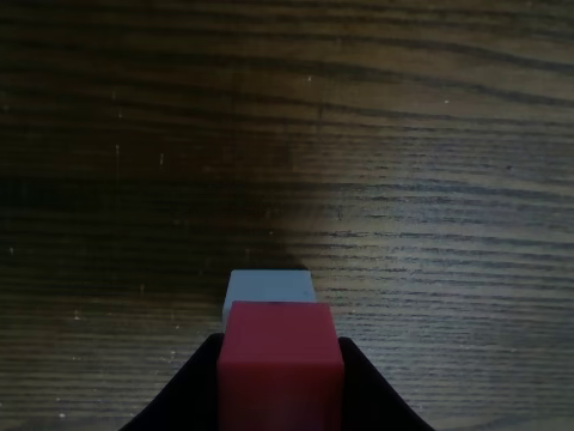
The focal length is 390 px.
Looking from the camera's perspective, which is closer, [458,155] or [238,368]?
[238,368]

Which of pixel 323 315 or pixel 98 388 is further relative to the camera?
pixel 98 388

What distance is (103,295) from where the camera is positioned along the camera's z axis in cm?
12.5

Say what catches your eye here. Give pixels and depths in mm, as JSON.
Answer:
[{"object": "red cube", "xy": [278, 371], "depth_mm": 74}, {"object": "pale grey cube", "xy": [270, 287], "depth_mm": 115}]

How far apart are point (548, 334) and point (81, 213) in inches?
6.57

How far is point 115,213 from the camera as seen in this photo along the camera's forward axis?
11.8 centimetres

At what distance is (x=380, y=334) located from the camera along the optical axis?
0.452 feet

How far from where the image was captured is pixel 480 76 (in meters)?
0.117

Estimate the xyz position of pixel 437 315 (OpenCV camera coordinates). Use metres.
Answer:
(0.053, 0.035, 0.137)

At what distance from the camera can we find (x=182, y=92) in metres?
0.111

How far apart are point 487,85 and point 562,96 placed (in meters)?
0.024

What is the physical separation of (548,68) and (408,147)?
47mm

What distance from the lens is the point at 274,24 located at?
108mm

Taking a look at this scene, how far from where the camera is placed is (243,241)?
12.4 centimetres

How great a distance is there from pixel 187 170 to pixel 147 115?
1.9 cm

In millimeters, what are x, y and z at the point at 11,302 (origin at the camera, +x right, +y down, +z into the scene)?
(-90, 28, 123)

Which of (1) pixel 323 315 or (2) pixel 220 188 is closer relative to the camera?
(1) pixel 323 315

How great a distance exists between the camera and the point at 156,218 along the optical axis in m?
0.120
